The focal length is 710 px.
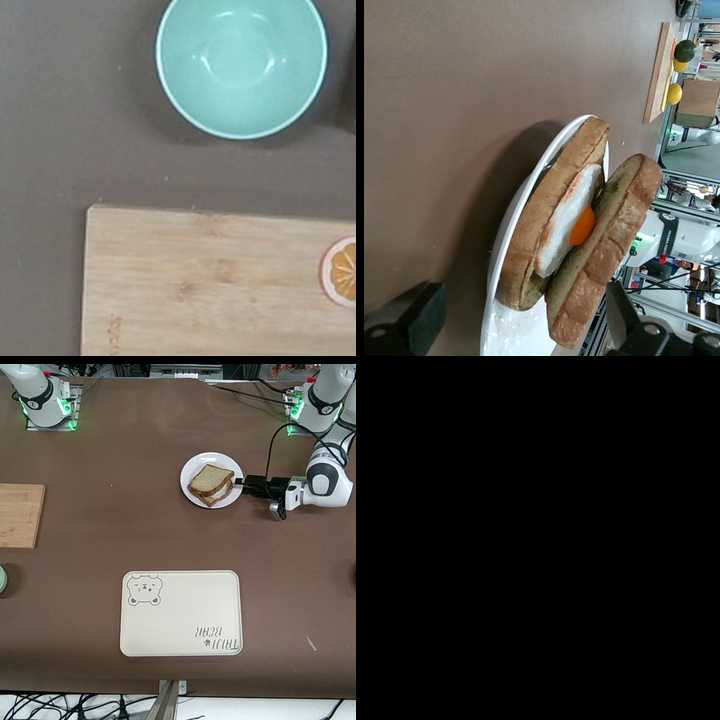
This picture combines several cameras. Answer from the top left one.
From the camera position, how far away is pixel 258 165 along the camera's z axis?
56.1 centimetres

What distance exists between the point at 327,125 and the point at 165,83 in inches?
5.41

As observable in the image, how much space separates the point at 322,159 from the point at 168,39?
154mm

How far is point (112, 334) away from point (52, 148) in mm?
155

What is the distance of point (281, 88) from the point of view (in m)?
0.527

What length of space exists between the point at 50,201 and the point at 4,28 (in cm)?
13.8

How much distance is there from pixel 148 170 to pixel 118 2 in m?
0.131

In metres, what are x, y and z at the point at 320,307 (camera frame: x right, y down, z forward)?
(0.115, 0.104, 0.559)

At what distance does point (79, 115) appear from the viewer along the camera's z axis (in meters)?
0.561

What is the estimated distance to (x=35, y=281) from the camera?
575 millimetres

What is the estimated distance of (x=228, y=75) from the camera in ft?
1.763

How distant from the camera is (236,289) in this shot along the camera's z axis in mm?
558

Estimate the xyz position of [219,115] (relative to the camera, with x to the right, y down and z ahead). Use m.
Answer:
(0.032, -0.046, 0.527)

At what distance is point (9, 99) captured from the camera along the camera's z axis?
0.562 meters

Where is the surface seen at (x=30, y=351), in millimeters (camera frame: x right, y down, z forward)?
(-120, 142, 581)

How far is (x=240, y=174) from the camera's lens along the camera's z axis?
0.562 meters

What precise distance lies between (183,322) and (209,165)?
0.417ft

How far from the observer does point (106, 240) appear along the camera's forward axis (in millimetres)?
558
